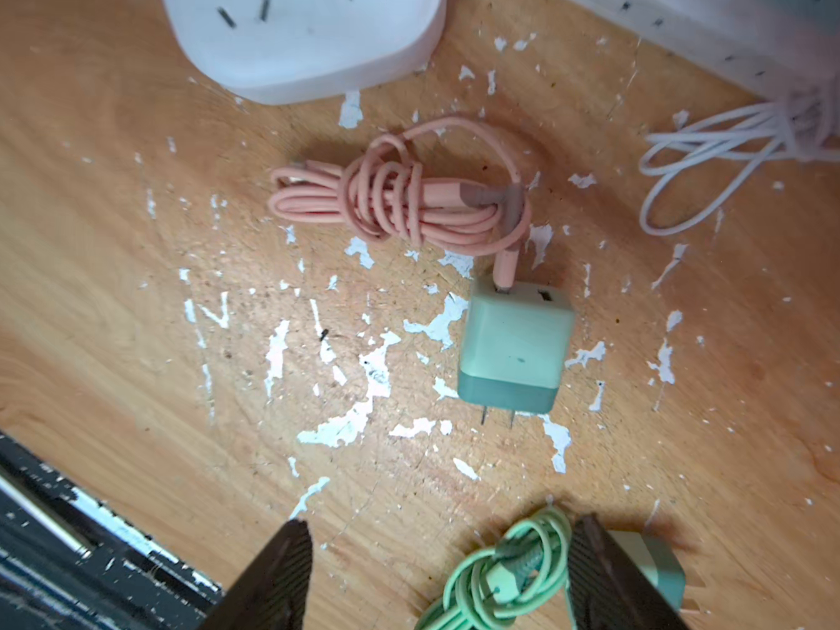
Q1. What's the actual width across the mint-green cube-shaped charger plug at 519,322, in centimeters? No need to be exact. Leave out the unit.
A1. 4

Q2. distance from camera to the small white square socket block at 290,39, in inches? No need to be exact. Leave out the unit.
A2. 6

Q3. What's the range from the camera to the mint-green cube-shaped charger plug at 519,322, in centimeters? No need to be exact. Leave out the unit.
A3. 16

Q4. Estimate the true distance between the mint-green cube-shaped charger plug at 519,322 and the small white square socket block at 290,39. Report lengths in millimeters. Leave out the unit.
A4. 125

